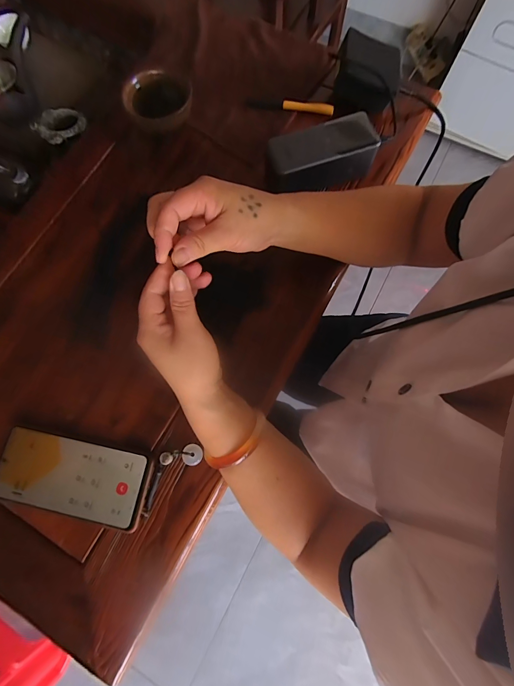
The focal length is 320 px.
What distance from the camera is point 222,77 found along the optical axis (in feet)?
1.554

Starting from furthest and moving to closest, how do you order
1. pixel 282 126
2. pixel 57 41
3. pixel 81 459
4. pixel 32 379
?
pixel 57 41 > pixel 282 126 > pixel 32 379 > pixel 81 459

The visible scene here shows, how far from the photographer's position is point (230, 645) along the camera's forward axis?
930 millimetres

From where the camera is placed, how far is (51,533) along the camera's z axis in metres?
0.318

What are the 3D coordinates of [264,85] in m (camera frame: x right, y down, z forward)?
(0.011, -0.362, 0.445)

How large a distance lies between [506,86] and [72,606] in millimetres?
1617

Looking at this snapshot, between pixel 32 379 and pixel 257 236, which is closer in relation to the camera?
pixel 257 236

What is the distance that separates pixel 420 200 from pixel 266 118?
249mm

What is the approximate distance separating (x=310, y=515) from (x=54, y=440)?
0.897 ft

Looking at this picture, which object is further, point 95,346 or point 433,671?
point 95,346

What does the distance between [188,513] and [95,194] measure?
1.354 ft

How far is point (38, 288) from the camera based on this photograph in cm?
38.5

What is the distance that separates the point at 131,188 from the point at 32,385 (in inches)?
10.76

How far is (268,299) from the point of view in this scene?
39.4 cm

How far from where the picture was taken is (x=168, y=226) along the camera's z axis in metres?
0.252

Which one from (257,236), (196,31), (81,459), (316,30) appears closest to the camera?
(257,236)

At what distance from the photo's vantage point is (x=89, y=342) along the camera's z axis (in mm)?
381

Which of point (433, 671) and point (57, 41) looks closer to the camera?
point (433, 671)

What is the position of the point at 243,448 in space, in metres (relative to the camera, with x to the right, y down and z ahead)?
(-0.012, 0.096, 0.289)

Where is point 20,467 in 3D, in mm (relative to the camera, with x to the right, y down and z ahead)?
(-246, 130, 330)

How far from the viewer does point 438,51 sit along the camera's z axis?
118.8 centimetres

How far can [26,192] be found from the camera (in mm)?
452

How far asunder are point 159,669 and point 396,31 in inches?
92.40
